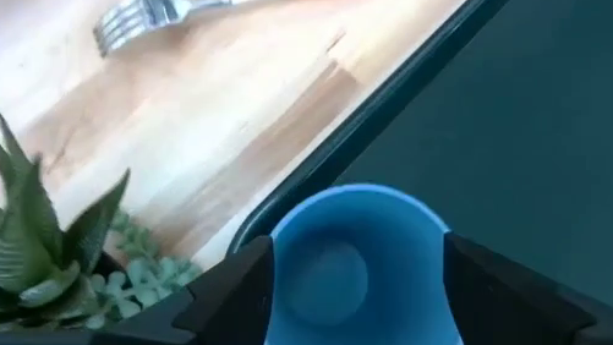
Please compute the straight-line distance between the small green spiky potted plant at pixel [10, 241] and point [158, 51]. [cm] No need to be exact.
17

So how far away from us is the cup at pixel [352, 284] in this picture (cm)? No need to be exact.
24

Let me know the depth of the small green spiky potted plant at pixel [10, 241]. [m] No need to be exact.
0.13

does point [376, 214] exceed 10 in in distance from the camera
no

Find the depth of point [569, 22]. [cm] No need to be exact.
31

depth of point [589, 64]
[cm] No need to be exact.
30

